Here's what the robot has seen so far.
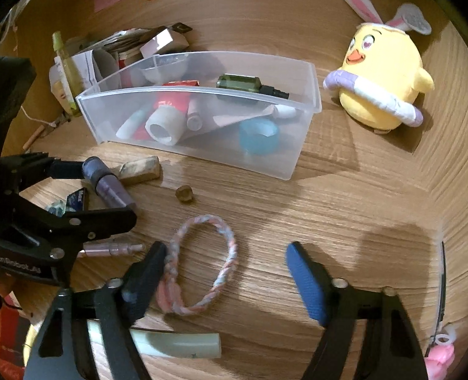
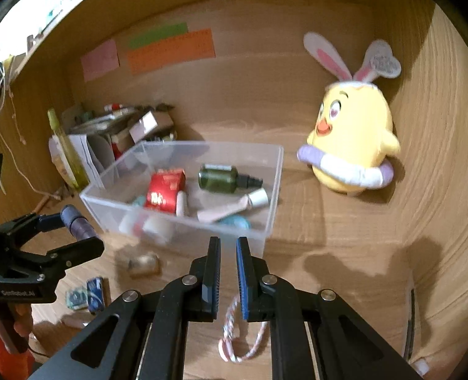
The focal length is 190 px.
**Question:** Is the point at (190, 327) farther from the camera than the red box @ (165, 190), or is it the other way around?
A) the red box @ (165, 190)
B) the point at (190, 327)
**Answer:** A) the red box @ (165, 190)

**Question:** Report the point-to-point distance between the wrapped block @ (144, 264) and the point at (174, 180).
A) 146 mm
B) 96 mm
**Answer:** A) 146 mm

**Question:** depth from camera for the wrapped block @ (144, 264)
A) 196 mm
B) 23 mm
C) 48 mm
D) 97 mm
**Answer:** A) 196 mm

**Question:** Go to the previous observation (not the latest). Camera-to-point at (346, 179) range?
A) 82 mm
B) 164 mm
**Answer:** B) 164 mm

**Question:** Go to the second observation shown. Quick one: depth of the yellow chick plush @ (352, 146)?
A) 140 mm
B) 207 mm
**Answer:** B) 207 mm

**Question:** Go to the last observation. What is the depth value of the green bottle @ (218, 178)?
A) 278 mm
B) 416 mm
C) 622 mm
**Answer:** A) 278 mm

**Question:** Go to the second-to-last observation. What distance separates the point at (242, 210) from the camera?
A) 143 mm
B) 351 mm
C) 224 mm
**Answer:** A) 143 mm

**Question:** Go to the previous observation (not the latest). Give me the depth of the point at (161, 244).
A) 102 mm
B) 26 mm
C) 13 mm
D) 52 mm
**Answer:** A) 102 mm

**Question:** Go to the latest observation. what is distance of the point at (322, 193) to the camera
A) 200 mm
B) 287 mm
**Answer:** B) 287 mm

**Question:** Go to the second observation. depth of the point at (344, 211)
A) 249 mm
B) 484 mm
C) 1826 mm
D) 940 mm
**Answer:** A) 249 mm

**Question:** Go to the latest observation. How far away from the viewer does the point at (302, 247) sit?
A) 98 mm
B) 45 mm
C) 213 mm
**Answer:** C) 213 mm

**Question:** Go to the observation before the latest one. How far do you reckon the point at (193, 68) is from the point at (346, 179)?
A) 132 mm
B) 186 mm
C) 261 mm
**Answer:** C) 261 mm

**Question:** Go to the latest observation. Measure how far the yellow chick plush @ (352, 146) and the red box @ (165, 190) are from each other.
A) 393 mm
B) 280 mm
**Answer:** B) 280 mm

